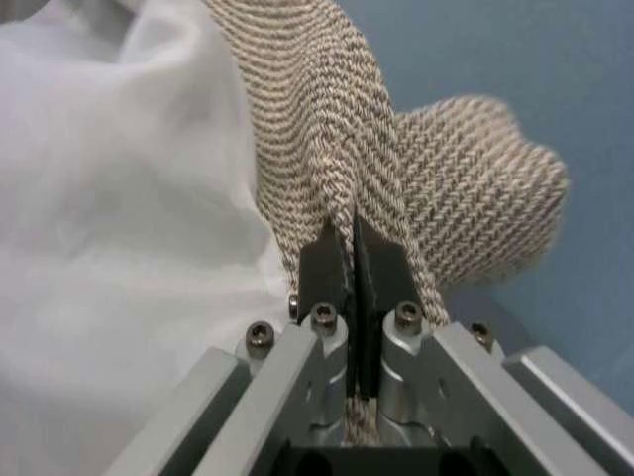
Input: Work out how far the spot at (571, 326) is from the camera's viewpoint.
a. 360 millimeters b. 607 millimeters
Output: a
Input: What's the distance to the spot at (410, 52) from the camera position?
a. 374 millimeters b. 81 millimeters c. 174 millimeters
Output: a
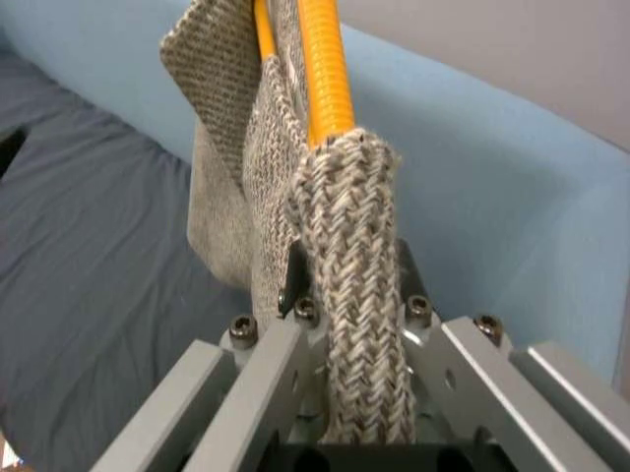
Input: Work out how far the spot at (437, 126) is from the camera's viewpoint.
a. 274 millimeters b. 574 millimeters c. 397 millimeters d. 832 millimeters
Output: b
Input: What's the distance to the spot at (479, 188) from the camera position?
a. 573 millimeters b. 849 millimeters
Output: a
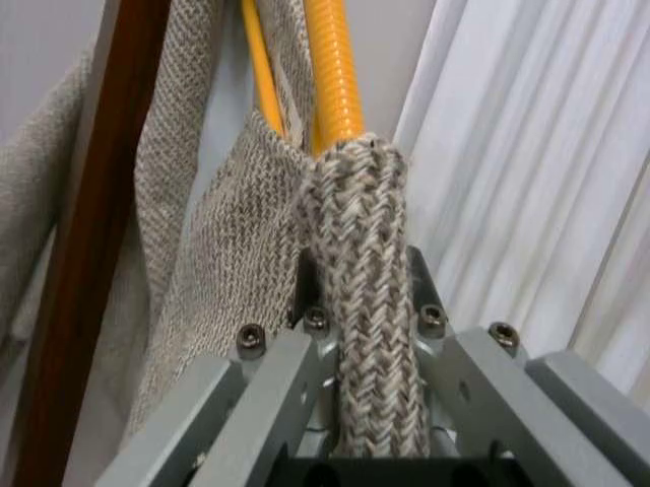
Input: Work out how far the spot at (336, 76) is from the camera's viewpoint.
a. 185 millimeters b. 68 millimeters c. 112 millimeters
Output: c
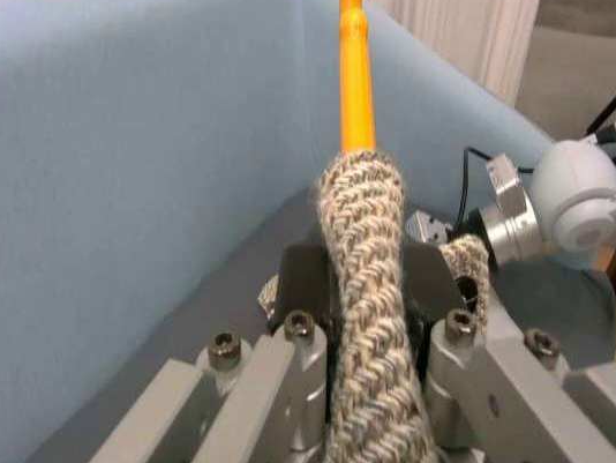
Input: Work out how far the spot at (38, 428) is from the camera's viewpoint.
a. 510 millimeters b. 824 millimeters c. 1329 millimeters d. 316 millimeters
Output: a
